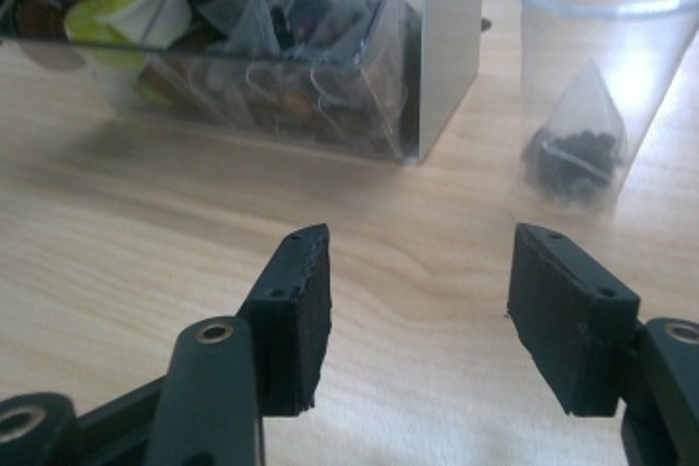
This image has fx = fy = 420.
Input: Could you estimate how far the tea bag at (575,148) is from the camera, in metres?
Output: 0.188 m.
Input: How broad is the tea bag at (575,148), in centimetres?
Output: 3.8 cm.
